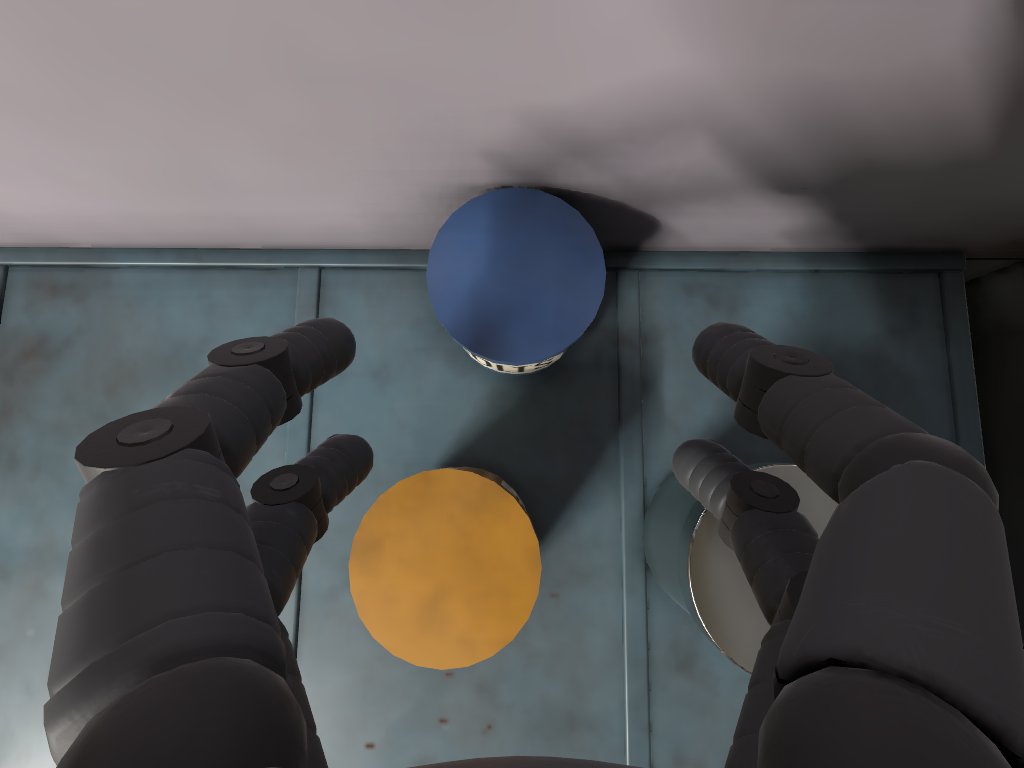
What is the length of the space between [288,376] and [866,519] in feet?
0.349

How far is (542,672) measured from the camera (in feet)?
0.725

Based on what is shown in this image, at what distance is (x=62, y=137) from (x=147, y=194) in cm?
3.7

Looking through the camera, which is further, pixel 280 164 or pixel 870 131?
pixel 280 164

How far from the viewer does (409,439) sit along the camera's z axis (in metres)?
0.235

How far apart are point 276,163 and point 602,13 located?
123mm

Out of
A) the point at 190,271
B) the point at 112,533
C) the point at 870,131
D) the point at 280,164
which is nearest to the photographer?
the point at 112,533

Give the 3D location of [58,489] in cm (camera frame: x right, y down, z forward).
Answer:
(-22.3, 5.2, 23.4)

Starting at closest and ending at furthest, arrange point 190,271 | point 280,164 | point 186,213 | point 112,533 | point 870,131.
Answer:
point 112,533 < point 870,131 < point 280,164 < point 186,213 < point 190,271

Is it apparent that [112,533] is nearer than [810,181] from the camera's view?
Yes

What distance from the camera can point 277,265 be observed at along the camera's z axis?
24.6 cm

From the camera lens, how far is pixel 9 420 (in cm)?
23.9

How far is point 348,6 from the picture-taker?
11.0 cm

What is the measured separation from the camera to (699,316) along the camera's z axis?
0.242m

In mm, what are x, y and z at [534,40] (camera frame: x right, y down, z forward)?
(6, -86, 119)

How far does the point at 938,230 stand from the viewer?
0.220 m

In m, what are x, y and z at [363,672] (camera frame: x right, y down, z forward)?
(-0.069, 0.134, 0.222)

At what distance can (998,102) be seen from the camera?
13.9 cm

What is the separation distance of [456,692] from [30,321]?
11.16 inches

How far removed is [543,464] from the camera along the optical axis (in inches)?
9.18

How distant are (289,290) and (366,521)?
13.8 cm

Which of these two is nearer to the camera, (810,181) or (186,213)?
(810,181)

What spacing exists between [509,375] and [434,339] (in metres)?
0.042
